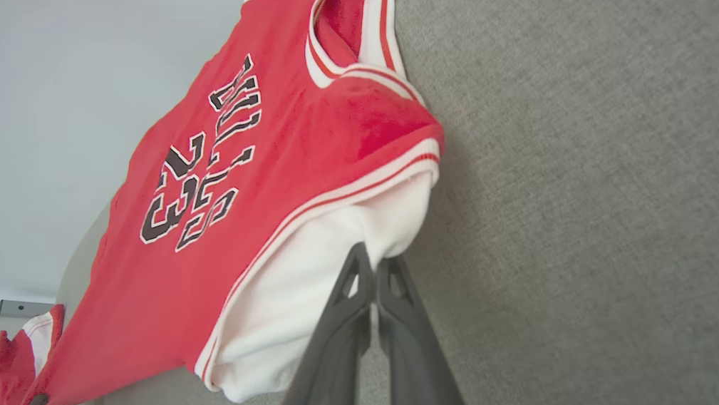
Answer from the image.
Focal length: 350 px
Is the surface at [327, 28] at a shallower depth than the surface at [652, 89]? No
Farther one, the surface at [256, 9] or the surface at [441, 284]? The surface at [256, 9] is farther.
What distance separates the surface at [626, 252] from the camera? 101 millimetres or so.
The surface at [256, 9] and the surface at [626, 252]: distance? Approximately 289 millimetres.
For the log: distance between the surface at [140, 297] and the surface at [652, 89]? ~324 millimetres
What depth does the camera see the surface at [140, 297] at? I'd say 268 millimetres.
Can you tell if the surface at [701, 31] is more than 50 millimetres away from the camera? Yes
